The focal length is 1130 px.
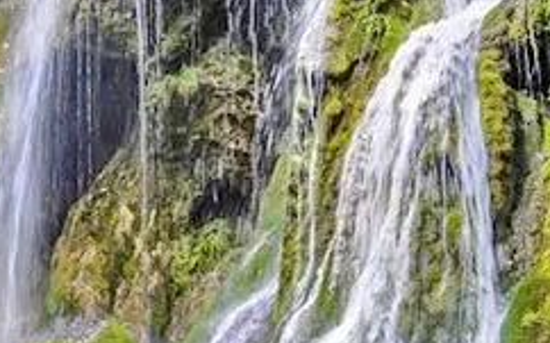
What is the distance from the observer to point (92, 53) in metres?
13.0

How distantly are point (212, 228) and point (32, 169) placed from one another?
239 centimetres

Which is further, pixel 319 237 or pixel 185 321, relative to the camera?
pixel 185 321

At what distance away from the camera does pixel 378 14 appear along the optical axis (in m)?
9.91

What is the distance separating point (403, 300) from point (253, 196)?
4.23 metres

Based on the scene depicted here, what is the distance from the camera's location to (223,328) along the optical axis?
401 inches

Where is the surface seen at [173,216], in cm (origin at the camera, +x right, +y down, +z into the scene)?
(-108, 49, 1215)

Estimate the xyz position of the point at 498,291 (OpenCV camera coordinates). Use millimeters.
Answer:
(1476, 794, 7847)

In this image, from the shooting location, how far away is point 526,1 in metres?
8.62

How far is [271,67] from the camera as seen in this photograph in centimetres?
1236

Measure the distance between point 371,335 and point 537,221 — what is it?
1.34 metres

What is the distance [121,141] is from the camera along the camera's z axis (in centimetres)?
1301

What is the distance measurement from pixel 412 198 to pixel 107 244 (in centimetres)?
503

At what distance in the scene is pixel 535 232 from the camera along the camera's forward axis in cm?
780

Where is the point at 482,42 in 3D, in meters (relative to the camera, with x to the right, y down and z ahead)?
(1.56, -0.98, 8.74)

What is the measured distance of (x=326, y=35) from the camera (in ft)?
33.1

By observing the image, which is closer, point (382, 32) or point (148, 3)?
point (382, 32)

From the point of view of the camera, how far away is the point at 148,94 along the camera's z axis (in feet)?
41.1

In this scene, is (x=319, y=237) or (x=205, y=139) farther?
(x=205, y=139)

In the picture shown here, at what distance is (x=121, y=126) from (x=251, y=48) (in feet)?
5.89

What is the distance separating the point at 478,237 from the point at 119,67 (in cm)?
598
